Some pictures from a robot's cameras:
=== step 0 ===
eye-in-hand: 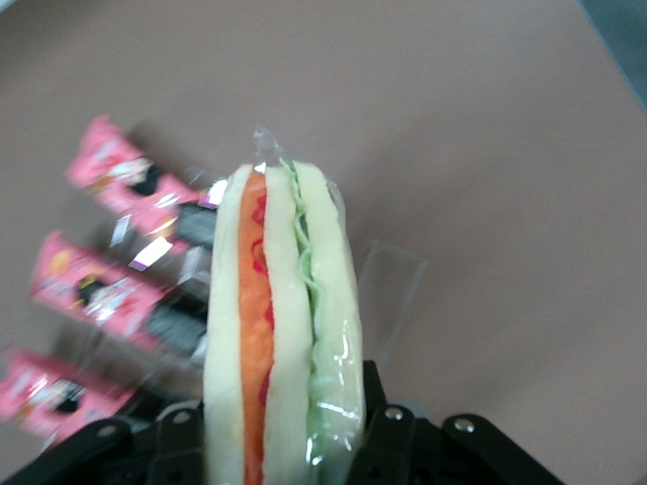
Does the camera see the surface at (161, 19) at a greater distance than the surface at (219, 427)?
yes

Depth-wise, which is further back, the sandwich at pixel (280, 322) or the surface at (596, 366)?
the surface at (596, 366)

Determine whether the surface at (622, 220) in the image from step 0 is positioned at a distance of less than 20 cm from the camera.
no

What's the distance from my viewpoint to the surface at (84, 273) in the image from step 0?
about 32 cm

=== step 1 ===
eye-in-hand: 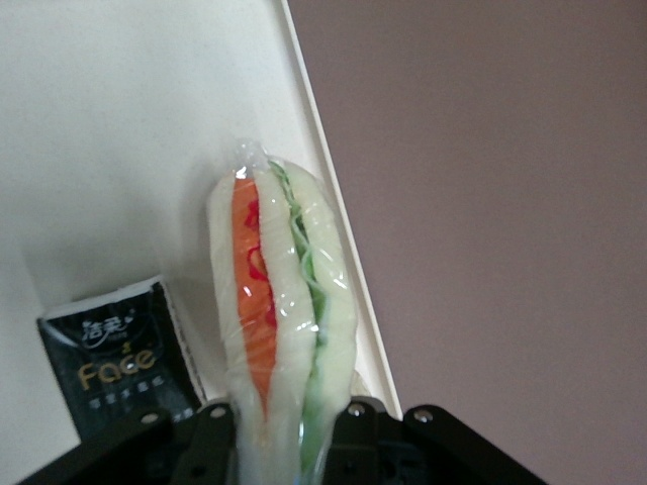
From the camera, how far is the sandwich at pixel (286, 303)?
about 13 cm

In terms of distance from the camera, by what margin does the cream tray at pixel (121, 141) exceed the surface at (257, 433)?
about 9 cm

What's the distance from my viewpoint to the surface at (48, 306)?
about 19 cm

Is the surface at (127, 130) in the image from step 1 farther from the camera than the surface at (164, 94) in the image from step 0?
no

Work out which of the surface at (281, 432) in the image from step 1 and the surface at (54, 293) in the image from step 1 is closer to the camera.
the surface at (281, 432) in the image from step 1

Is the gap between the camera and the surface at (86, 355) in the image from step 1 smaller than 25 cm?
yes

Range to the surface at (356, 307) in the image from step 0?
about 13 cm

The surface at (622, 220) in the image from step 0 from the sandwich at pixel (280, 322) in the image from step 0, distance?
about 44 cm

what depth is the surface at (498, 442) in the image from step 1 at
about 27 cm

